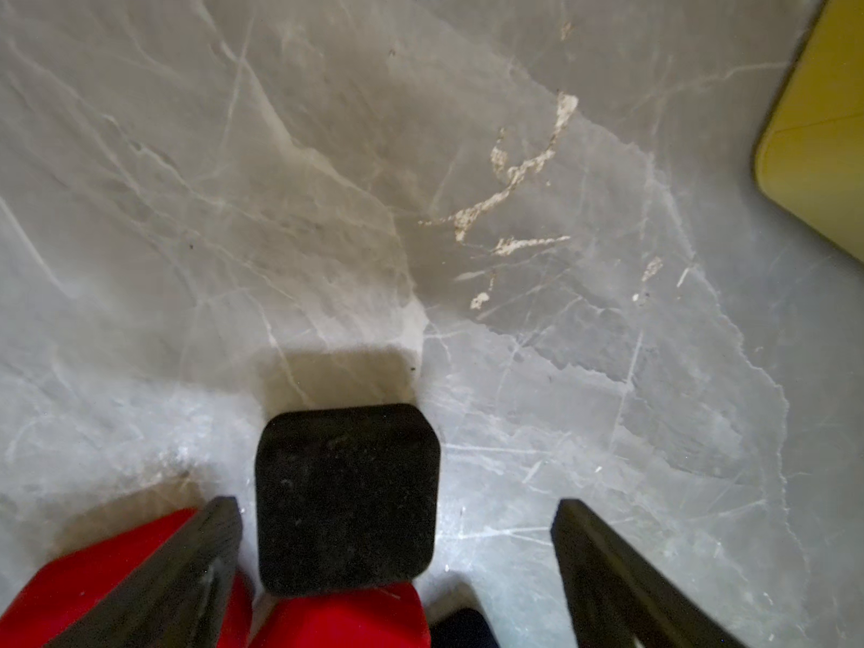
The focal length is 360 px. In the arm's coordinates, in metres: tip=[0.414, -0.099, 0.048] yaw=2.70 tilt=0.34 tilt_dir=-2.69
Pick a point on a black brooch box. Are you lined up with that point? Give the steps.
Black brooch box: pixel (345, 500)
Going straight down, the gripper lands at: (377, 469)
Gap right in the image ≈ -0.011 m
Gap up in the image ≈ -0.010 m
Image right, in the arm's axes = (cos(yaw), sin(yaw)) = (cos(2.70), sin(2.70)) = (-0.904, 0.427)
Image up, in the arm's axes = (-sin(yaw), cos(yaw)) = (-0.427, -0.904)
Move = gap right · image right + gap up · image up = -0.011 · (-0.904, 0.427) + (-0.010) · (-0.427, -0.904) = (0.014, 0.004) m
Goal = tip + move = (0.414, -0.099) + (0.014, 0.004) = (0.428, -0.095) m
Distance to move = √(0.014² + 0.004²) = 0.015 m
Lined up (within 0.02 m)? 0.015 < 0.02, so yes
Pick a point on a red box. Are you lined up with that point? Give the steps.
Red box: pixel (339, 623)
Going straight down, the gripper lands at: (377, 469)
Gap right in the image ≈ -0.013 m
Gap up in the image ≈ -0.056 m
Image right, in the arm's axes = (cos(yaw), sin(yaw)) = (cos(2.70), sin(2.70)) = (-0.904, 0.427)
Image up, in the arm's axes = (-sin(yaw), cos(yaw)) = (-0.427, -0.904)
Move = gap right · image right + gap up · image up = -0.013 · (-0.904, 0.427) + (-0.056) · (-0.427, -0.904) = (0.036, 0.045) m
Goal = tip + move = (0.414, -0.099) + (0.036, 0.045) = (0.450, -0.054) m
Distance to move = √(0.036² + 0.045²) = 0.058 m
Lined up (within 0.02 m)? 0.058 ≥ 0.02, so no
